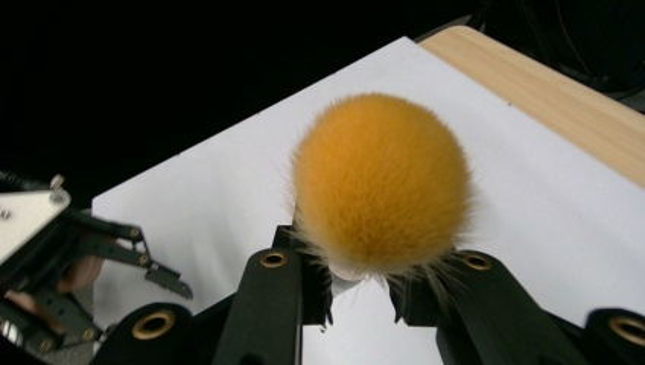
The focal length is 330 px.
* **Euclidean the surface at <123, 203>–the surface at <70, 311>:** 23.7 cm.
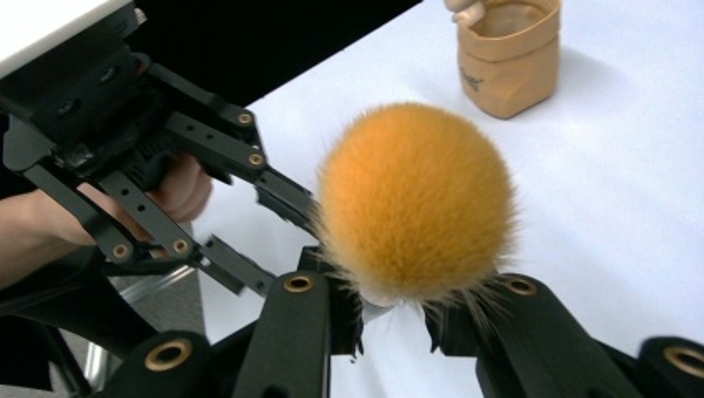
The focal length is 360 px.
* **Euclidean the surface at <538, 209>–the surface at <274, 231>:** 22.1 cm.
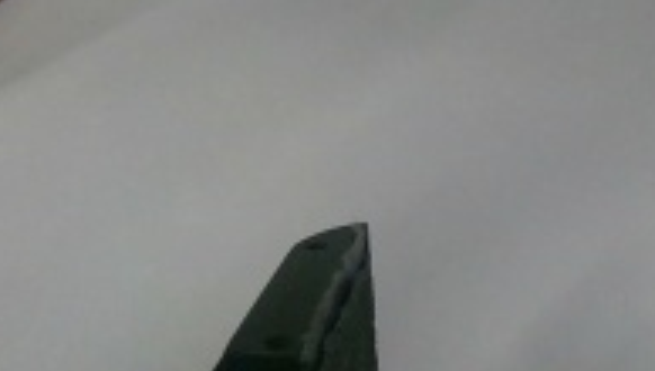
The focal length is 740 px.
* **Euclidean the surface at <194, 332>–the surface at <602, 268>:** 9.4 cm.
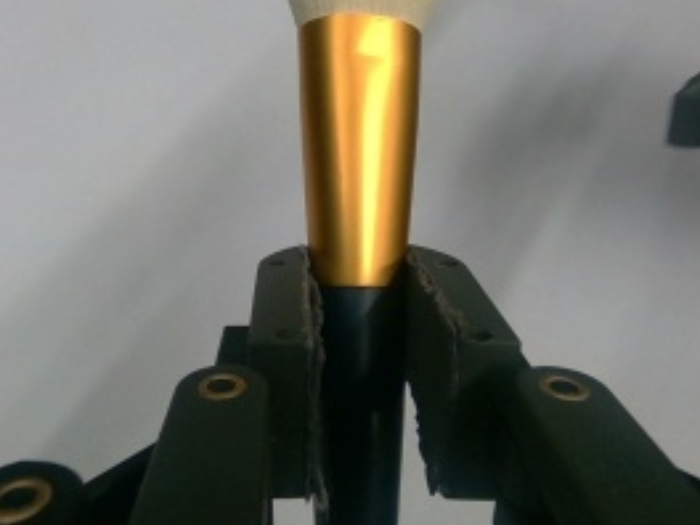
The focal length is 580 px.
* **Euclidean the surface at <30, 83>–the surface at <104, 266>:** 10.4 cm.
